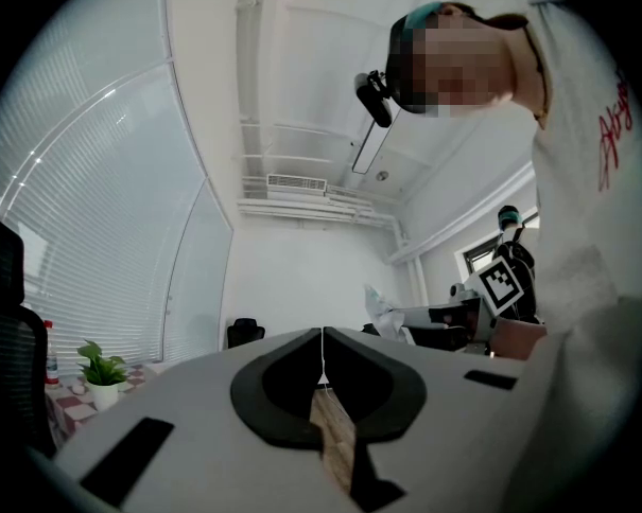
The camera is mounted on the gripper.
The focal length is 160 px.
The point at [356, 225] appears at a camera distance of 3.12 meters.
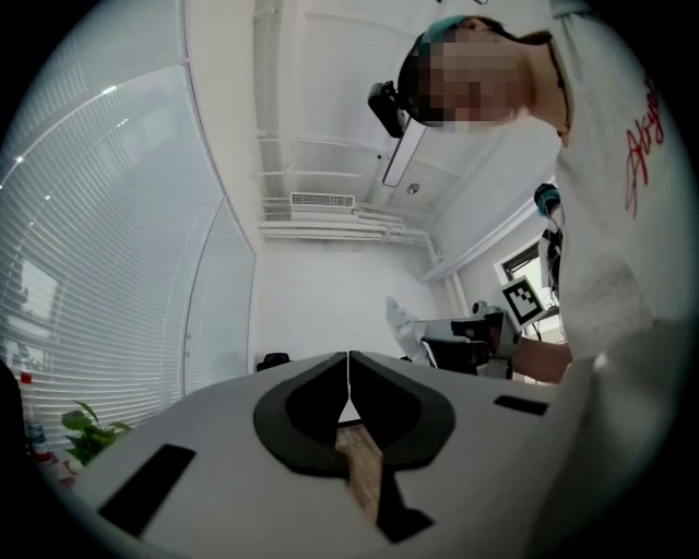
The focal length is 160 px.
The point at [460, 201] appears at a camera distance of 2.19 meters.
